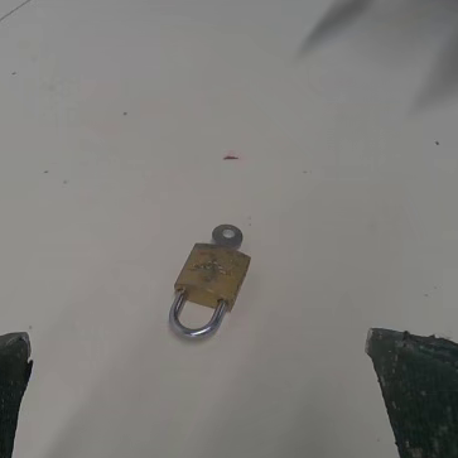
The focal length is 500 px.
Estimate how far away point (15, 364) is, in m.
0.096
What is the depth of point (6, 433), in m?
0.089
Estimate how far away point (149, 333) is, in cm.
18.4
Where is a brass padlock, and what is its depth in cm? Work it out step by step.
Position in the image: (215, 269)
Edge pixels: (183, 269), (236, 295)
Size in the image = √((236 - 183)² + (295 - 269)²) = 59 px
Real size ≈ 2.3 cm
Depth = focal length · real size / size in the image = 500 · 2.3 / 59 = 19.5 cm
